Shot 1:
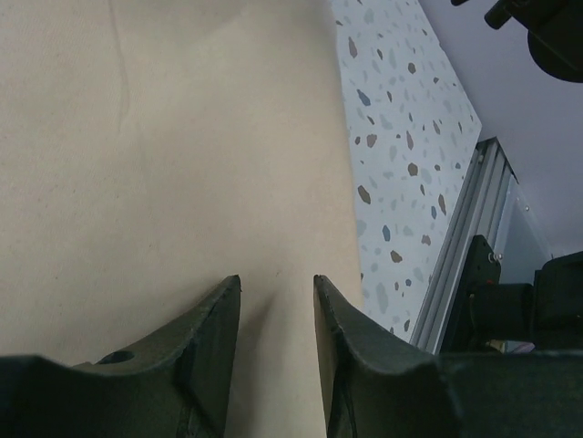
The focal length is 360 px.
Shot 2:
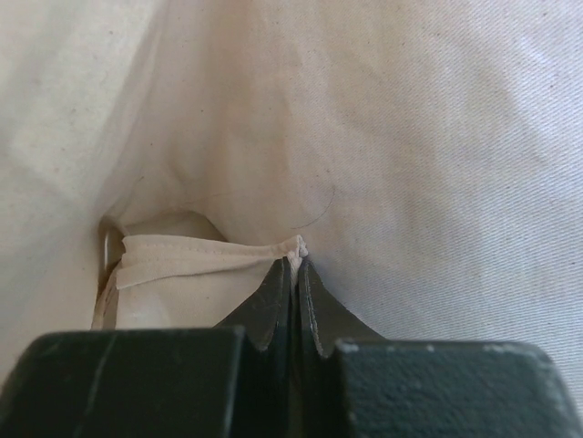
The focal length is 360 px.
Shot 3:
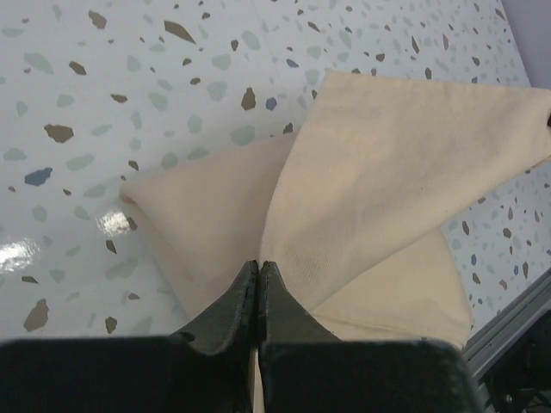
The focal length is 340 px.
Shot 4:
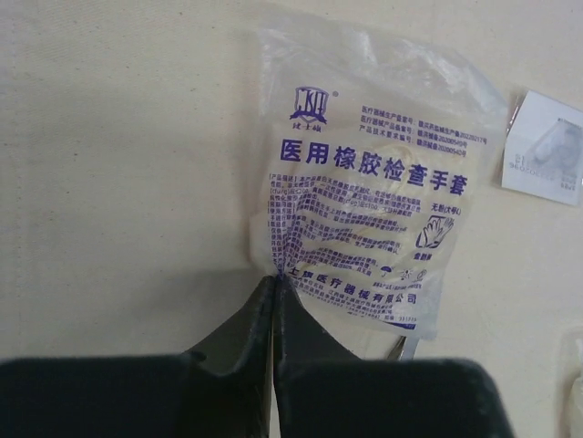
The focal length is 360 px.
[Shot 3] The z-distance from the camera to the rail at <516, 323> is 486 mm.
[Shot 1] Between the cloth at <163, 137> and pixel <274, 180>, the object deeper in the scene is pixel <274, 180>.
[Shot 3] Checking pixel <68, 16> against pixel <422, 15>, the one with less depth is pixel <68, 16>.
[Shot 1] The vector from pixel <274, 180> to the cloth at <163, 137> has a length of 56 mm.
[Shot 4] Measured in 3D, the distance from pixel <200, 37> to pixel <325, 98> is 50 mm.
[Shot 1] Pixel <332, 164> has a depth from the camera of 202 mm.
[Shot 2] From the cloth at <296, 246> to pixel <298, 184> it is 25 mm.
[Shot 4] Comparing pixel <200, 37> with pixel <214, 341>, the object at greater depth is pixel <200, 37>.
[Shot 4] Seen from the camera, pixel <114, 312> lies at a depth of 137 mm.
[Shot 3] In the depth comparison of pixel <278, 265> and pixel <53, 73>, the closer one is pixel <278, 265>.
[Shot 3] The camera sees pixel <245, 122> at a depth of 339 mm.
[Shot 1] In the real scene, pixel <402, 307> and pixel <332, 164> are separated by 202 mm, point to point.
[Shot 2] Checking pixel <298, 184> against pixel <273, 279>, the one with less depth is pixel <273, 279>.
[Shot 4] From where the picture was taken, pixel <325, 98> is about 132 mm away.
